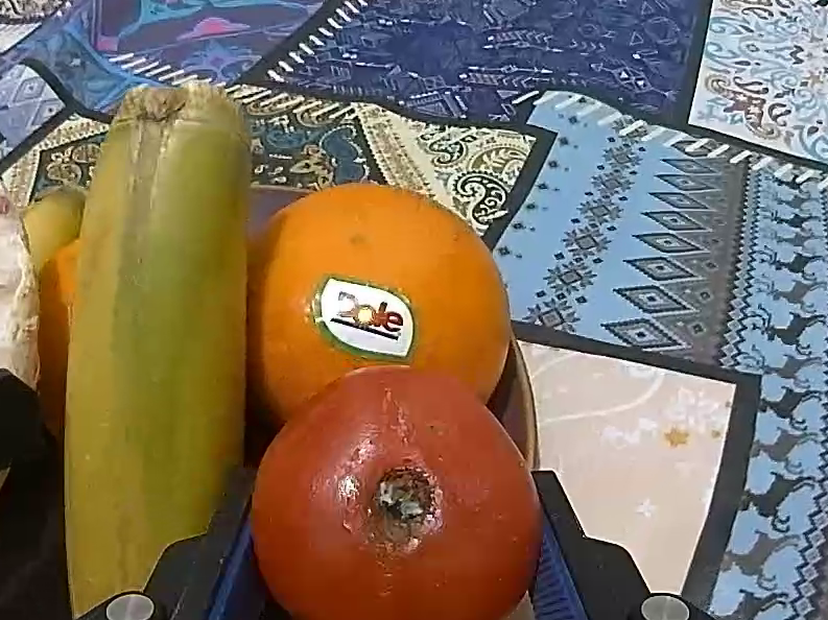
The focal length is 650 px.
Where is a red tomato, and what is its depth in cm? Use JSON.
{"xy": [395, 500], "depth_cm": 8.8}
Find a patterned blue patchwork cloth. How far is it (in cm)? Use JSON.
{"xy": [649, 95], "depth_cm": 26.7}
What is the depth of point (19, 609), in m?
0.128
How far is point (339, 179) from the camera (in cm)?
25.5
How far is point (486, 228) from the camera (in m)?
0.229
